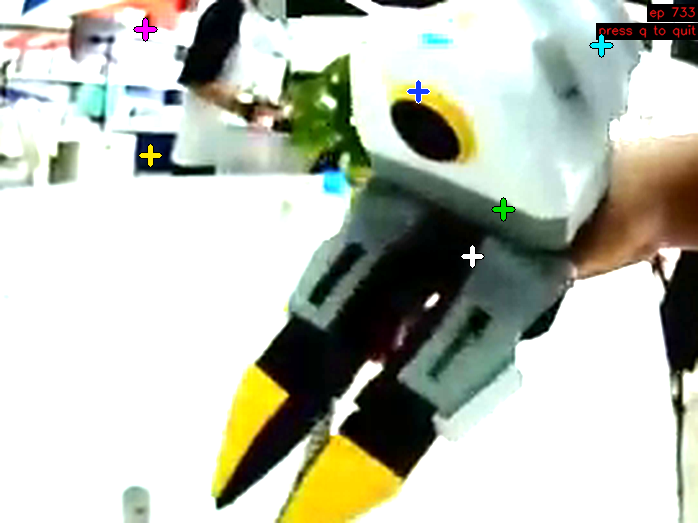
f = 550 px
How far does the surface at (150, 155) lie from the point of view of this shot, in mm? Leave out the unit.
4090
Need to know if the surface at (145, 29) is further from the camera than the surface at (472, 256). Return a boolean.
true
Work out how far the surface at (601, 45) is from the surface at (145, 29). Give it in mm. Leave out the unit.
5911
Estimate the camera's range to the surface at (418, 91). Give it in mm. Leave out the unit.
139
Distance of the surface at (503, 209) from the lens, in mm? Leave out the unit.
158
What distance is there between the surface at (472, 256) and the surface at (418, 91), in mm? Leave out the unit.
61
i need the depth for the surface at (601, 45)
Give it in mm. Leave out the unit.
123
